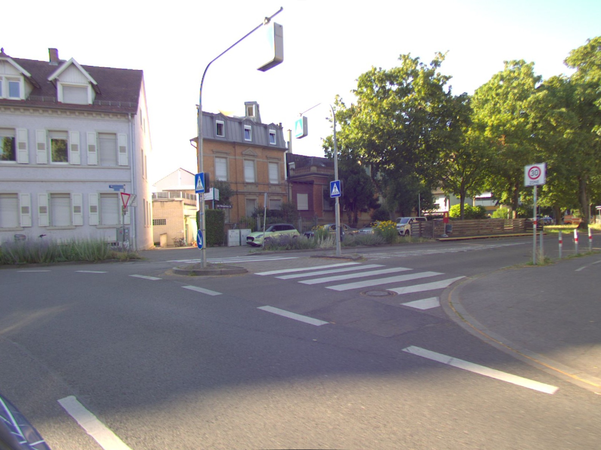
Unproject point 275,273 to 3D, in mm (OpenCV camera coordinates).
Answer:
(-709, 1355, 10761)

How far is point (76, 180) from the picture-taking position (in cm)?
2231

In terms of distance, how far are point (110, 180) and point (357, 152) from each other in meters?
15.7

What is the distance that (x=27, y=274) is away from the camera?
1254cm

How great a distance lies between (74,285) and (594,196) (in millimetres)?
60133

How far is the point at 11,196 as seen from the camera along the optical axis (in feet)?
70.1

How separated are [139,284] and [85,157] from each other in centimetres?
1670

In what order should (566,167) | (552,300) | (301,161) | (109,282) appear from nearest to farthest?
1. (552,300)
2. (109,282)
3. (566,167)
4. (301,161)

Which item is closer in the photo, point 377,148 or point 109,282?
point 109,282

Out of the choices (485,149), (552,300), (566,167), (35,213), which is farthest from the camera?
(566,167)

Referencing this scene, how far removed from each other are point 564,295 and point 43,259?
18002mm

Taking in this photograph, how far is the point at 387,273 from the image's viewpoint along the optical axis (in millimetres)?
10350

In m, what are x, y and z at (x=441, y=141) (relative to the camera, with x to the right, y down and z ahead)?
(7.90, -4.54, 20.84)

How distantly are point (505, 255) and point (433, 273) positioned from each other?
6.37 meters

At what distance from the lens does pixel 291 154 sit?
40.9 meters

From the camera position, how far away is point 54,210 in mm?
22085

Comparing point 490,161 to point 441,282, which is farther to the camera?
point 490,161

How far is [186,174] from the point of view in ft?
260

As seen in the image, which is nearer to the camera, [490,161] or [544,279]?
[544,279]

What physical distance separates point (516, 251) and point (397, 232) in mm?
6851

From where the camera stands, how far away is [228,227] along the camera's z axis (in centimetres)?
2993

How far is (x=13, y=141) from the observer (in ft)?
83.9

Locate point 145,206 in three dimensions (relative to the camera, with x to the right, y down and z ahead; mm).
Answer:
(-11859, -1366, 28743)
